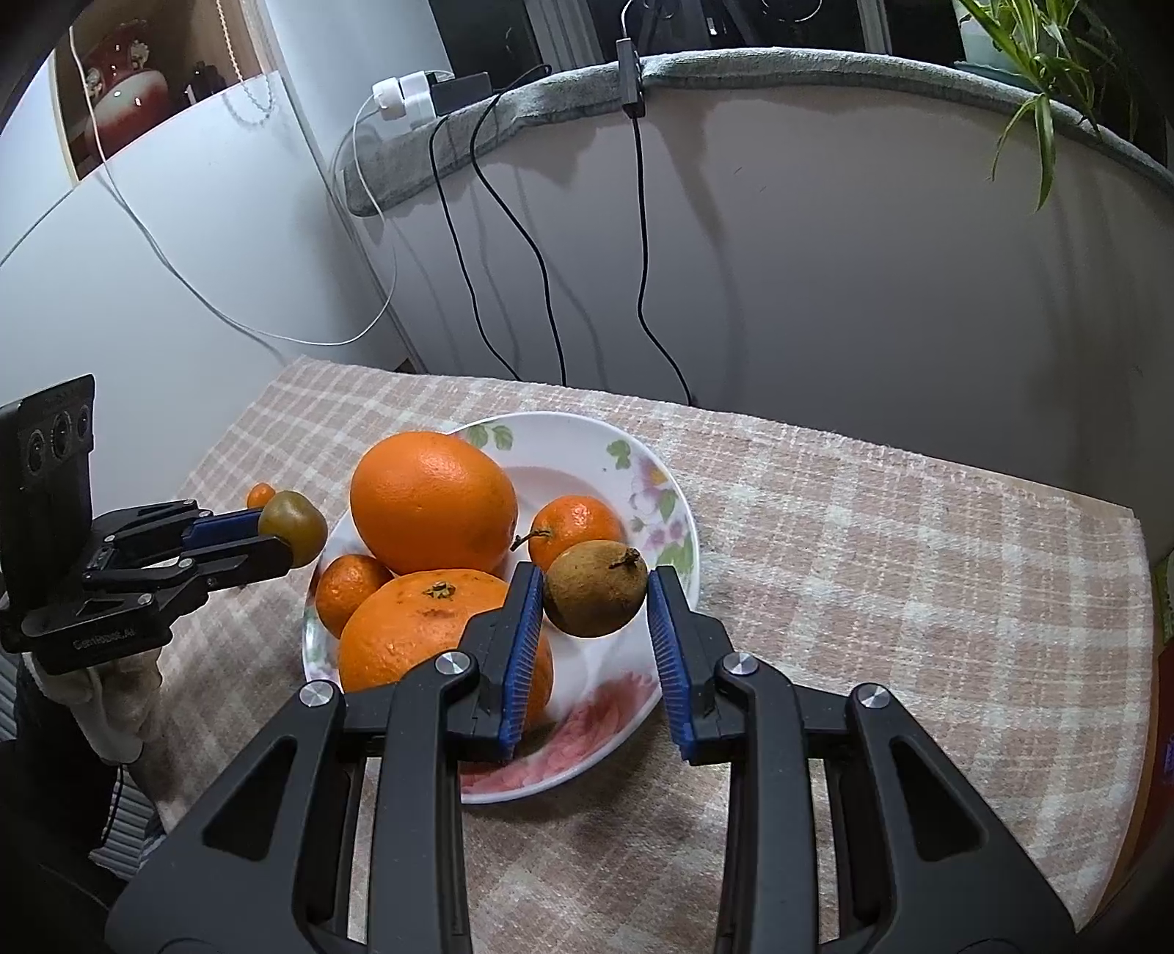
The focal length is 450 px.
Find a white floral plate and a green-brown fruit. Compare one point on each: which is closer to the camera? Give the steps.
White floral plate: at (552, 455), depth ≈ 21.7 cm
Green-brown fruit: at (596, 584), depth ≈ 11.4 cm
Compare the depths: 11.4 < 21.7
Closer: green-brown fruit
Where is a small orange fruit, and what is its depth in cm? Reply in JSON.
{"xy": [352, 577], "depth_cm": 15.9}
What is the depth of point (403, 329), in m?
0.637
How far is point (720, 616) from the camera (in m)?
0.167
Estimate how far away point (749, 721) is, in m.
0.064
